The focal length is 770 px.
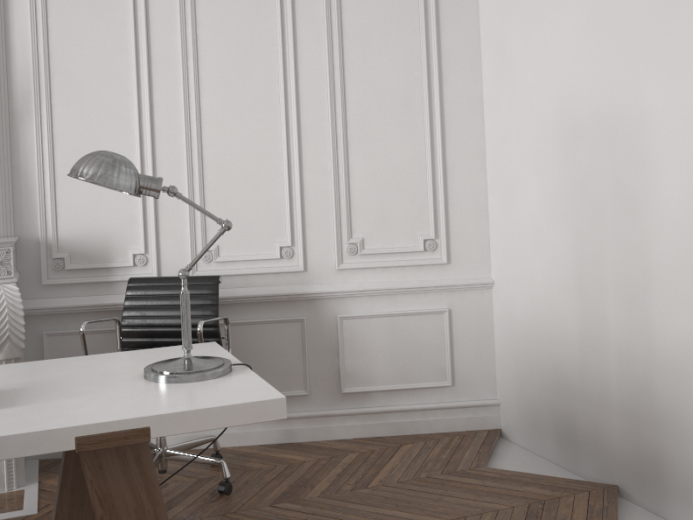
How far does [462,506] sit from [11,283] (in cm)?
222

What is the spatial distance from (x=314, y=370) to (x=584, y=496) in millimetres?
1457

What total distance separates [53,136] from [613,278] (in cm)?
277

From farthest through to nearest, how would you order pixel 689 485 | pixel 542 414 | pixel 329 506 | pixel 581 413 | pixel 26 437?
1. pixel 542 414
2. pixel 581 413
3. pixel 329 506
4. pixel 689 485
5. pixel 26 437

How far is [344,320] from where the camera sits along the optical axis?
4.10m

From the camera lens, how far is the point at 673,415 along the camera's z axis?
306 centimetres

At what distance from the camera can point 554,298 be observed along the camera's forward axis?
12.1 feet

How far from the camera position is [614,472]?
3405mm

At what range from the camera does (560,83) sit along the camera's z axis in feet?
11.4

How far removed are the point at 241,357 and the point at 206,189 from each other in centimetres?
89

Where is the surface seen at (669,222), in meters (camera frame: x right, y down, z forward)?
(1.22, -0.14, 2.97)

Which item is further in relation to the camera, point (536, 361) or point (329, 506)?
point (536, 361)

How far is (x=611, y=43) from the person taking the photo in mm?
3161

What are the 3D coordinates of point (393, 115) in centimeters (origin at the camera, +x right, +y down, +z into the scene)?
(25, -76, 405)

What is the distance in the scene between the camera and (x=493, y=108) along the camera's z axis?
4.00 meters

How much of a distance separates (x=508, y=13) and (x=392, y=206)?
1135 millimetres

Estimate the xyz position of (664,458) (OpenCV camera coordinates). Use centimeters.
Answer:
(123, 76, 313)

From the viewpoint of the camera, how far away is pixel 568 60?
3.42 metres

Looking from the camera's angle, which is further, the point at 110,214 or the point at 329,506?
the point at 110,214

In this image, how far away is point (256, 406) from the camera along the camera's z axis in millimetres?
2062

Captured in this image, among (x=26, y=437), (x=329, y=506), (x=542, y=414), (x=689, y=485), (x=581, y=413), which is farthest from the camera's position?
(x=542, y=414)

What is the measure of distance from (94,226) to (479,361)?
7.01 feet

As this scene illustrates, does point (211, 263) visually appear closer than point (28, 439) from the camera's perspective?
No
